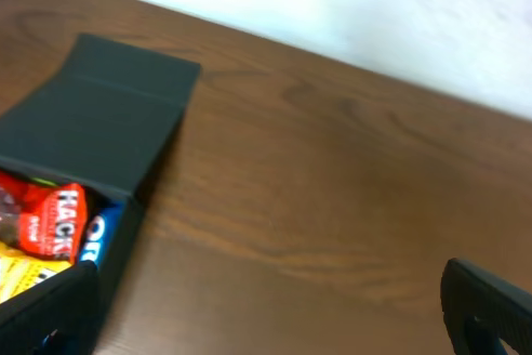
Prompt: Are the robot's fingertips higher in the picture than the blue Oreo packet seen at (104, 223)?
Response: No.

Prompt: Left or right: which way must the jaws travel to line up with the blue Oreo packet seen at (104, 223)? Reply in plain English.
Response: For alignment with the blue Oreo packet seen at (104, 223), the direction of travel is left.

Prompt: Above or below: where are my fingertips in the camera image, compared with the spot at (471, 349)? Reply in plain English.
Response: In the camera image, the fingertips are above the spot at (471, 349).

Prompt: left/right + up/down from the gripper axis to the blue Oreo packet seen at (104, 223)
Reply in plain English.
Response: In the end effector's frame, pointing the fingers straight at the blue Oreo packet seen at (104, 223) calls for a shift of 19.2 cm to the left and 16.9 cm down.

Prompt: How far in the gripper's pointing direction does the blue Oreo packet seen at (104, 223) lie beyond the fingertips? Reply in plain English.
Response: The along-axis distance from the fingertips to the blue Oreo packet seen at (104, 223) works out to 26.9 cm.

